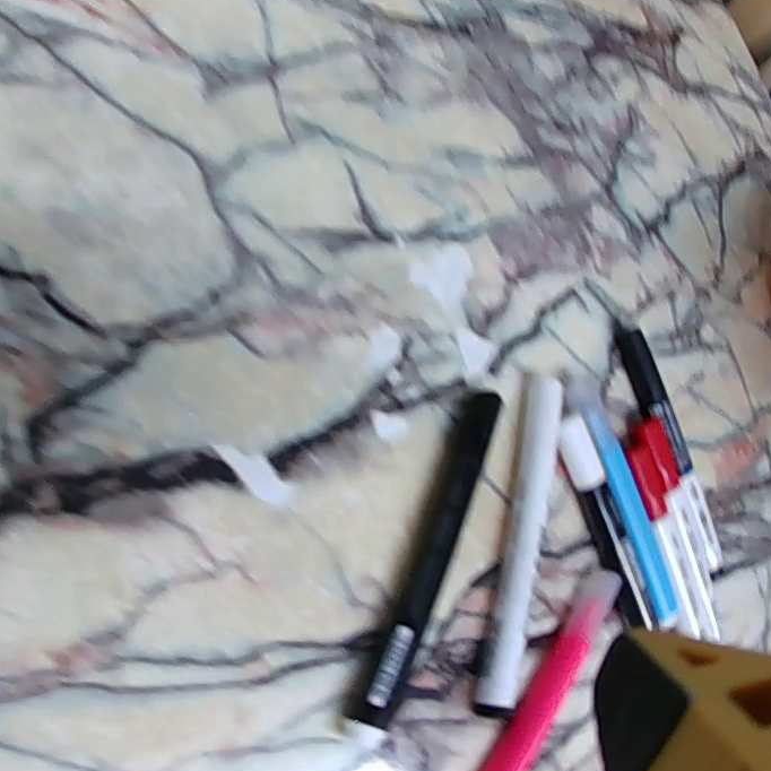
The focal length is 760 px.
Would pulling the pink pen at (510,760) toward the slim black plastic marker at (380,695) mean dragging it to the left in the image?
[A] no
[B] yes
B
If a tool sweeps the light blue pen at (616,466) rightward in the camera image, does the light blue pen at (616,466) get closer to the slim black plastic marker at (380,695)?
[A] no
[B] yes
A
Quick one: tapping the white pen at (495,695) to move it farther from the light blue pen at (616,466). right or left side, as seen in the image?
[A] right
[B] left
A
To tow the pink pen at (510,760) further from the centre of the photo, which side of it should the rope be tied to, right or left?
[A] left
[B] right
B
